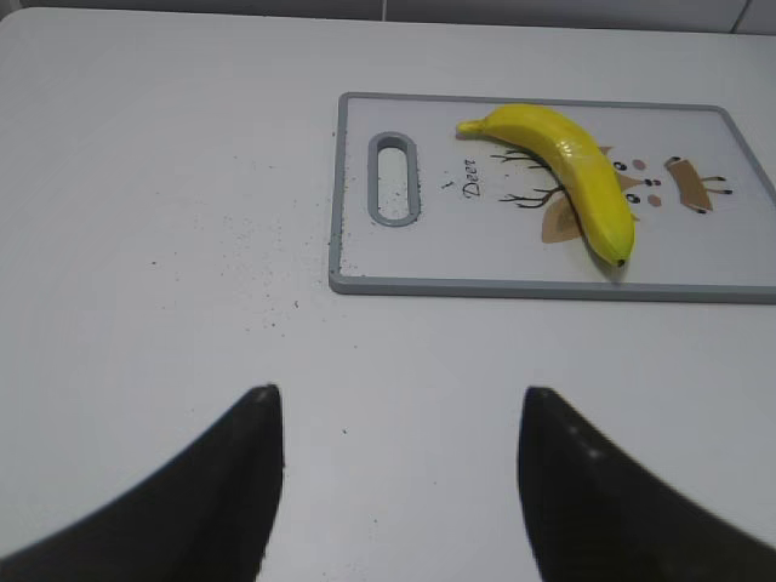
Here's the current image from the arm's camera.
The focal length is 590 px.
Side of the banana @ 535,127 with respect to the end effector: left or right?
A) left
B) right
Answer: B
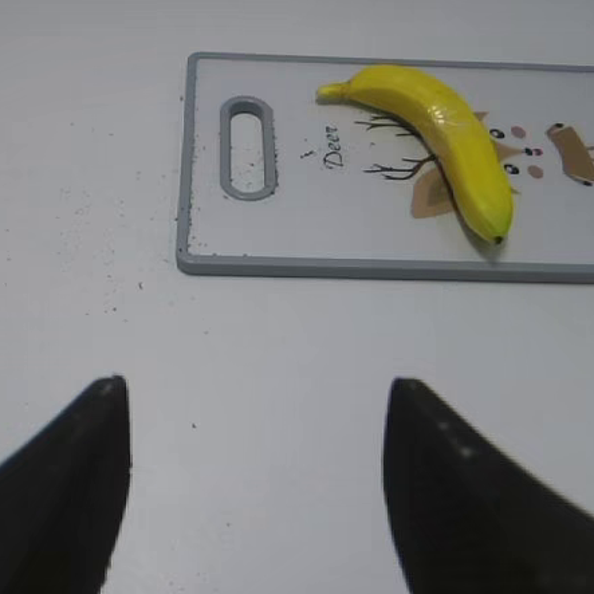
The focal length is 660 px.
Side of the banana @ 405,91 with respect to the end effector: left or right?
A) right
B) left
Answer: A
